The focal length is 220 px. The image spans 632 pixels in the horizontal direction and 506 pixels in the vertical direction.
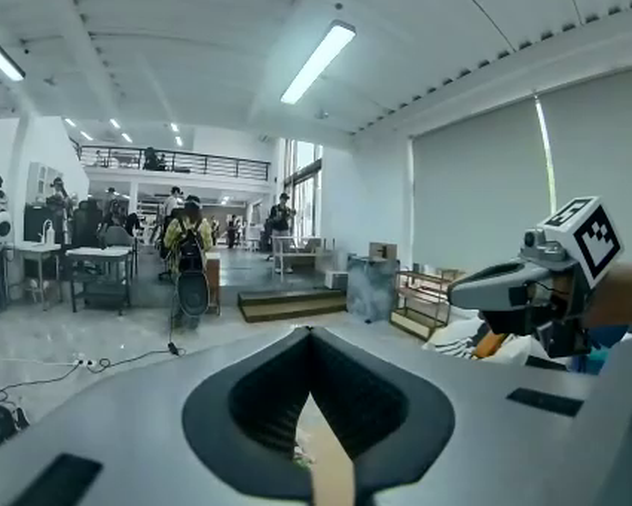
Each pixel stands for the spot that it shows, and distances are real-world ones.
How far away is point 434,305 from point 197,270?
2729 mm

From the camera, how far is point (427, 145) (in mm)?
2730

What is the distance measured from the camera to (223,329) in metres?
2.479

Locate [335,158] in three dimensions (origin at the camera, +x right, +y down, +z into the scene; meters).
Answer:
(0.414, -1.944, 4.369)

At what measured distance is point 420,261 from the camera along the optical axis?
3036 millimetres

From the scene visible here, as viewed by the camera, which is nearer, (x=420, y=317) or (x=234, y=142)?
(x=420, y=317)

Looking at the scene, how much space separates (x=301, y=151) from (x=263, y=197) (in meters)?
1.385

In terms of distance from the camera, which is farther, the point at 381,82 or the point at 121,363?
the point at 381,82

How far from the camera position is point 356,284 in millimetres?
3119

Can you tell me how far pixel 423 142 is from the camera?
2.790m

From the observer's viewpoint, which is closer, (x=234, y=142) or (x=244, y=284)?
(x=244, y=284)

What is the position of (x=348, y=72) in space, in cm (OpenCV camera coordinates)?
(38.4, -195.8, 197.8)

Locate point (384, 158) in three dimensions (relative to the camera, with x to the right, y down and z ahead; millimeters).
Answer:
(1085, -1452, 3238)

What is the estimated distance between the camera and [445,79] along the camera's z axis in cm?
191.9

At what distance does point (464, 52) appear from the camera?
1440 millimetres

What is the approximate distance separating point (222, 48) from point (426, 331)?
11.836 feet

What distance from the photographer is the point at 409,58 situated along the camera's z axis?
5.512 ft

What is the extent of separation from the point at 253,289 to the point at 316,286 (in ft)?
3.366

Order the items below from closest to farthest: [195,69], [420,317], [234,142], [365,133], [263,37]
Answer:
[263,37] → [195,69] → [420,317] → [365,133] → [234,142]

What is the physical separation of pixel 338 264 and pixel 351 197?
130.9 centimetres

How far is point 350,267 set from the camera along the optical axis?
3240 millimetres

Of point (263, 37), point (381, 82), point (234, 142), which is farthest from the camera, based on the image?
point (234, 142)

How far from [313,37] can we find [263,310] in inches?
123.13
